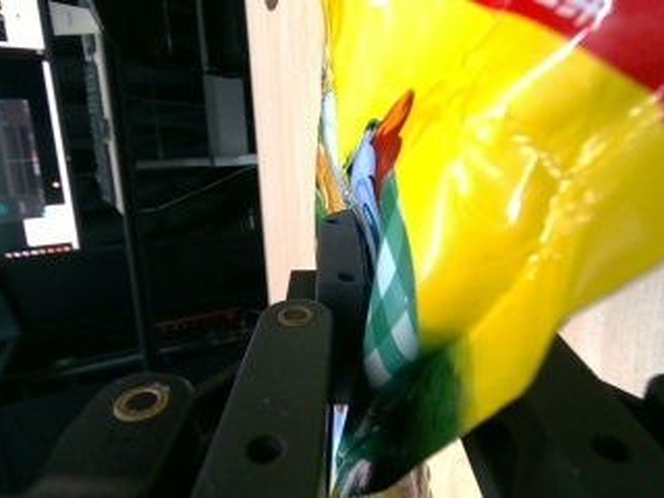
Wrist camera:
Input: Depth check: which is nearer the camera, the bag at (x=552, y=156) or pixel (x=231, y=148)?
Output: Pretty sure it's the bag at (x=552, y=156).
Input: Let me check the distance from the bag at (x=552, y=156) to pixel (x=108, y=61). No need to be exact.
Output: Estimated: 1.3 m.
Input: Depth reading at pixel (x=21, y=349)? No need to be exact.
Output: Close to 2.1 m.
Input: How far is pixel (x=108, y=61) from me, looking through this camera? No need to be exact.
Output: Roughly 1.1 m.
Input: pixel (x=54, y=368) vs pixel (x=283, y=314), which is further away
Output: Pixel (x=54, y=368) is deeper.
